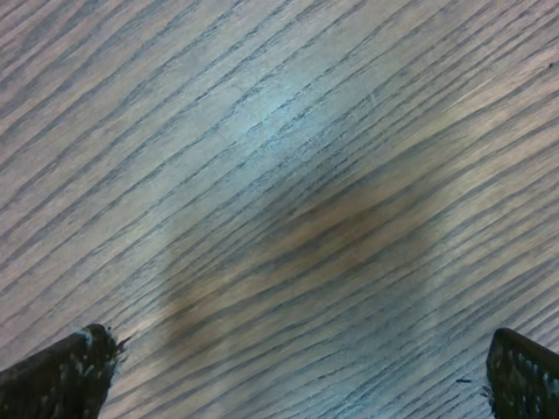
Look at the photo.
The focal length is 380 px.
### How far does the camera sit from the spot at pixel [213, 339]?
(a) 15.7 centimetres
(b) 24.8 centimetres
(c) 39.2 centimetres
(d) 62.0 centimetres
a

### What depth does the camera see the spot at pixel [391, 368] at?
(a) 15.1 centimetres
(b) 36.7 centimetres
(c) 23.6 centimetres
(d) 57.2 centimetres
a

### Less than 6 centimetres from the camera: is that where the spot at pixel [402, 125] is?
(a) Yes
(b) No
b

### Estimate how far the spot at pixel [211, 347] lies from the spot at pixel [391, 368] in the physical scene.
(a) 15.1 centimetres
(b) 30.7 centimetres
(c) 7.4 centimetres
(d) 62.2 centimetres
c

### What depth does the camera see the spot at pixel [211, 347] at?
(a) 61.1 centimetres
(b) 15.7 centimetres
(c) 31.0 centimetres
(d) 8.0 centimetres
b

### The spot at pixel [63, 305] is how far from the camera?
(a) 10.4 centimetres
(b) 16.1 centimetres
b

